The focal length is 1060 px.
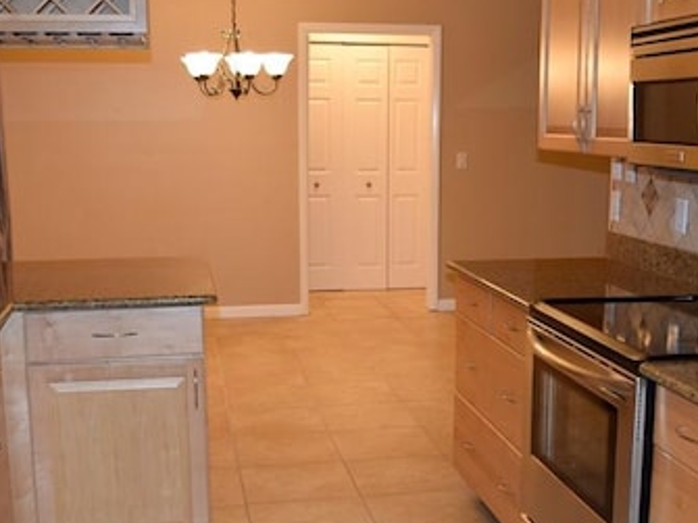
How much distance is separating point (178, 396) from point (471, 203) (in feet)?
16.3

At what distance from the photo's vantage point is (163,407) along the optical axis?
10.9ft

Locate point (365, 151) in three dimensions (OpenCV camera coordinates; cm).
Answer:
(14, -88, 859)

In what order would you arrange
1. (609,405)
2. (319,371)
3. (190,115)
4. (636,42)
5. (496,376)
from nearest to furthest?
(609,405), (636,42), (496,376), (319,371), (190,115)

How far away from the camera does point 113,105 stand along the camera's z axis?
733 centimetres

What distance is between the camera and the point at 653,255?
3690 millimetres

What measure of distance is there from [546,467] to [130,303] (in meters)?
1.32

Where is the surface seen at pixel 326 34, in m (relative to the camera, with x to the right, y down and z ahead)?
(-0.16, -1.61, 7.71)

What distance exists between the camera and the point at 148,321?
3261mm

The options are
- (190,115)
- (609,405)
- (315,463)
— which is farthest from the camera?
(190,115)

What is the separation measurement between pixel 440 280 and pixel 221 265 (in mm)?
1627

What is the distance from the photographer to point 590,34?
3422mm

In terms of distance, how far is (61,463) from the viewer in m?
3.30

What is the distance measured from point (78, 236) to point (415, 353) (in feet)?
8.24

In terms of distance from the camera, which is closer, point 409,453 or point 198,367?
point 198,367

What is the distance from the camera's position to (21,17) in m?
3.40

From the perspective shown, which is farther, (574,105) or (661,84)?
(574,105)

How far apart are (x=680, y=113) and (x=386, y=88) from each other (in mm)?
5931

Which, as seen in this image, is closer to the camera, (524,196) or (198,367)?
(198,367)

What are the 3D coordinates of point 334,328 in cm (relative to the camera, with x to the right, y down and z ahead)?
(-10, 46, 736)

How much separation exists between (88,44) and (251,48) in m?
3.85

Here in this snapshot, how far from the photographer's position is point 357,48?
332 inches

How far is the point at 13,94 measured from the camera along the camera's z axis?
719 centimetres
